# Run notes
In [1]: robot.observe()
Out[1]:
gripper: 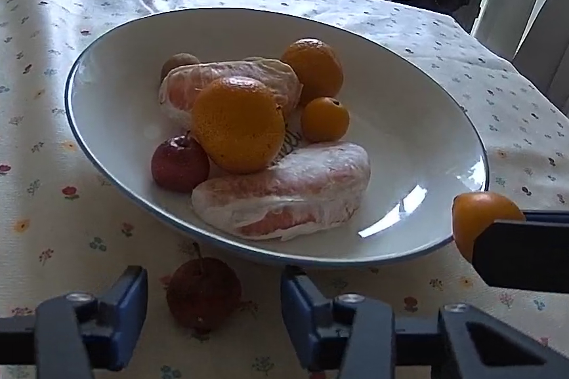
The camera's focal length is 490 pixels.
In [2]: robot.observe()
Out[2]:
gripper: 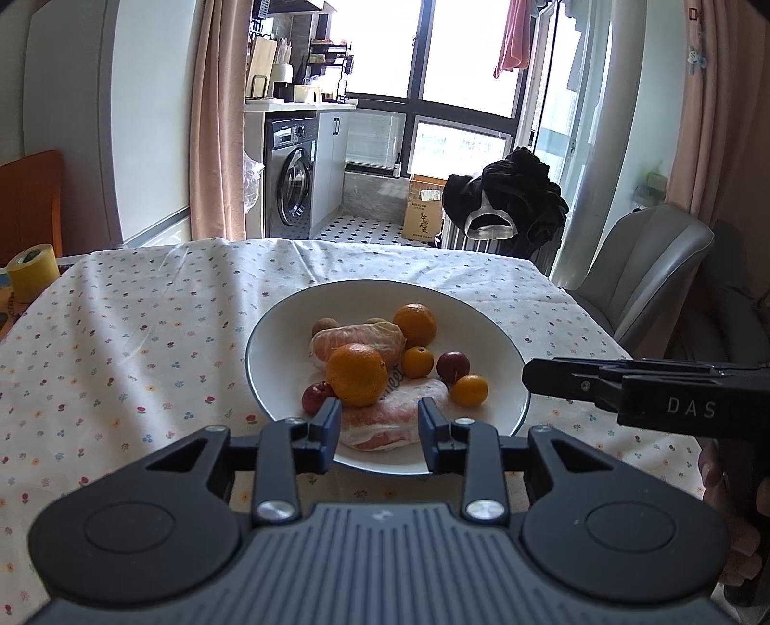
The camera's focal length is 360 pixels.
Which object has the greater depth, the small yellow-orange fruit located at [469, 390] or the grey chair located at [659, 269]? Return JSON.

{"value": "grey chair"}

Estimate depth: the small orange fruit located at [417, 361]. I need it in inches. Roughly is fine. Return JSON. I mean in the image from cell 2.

{"value_in": 11}

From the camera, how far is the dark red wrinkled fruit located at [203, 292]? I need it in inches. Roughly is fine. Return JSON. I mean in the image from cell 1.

{"value_in": 6}

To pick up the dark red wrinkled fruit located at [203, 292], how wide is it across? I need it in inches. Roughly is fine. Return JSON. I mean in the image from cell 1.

{"value_in": 1}

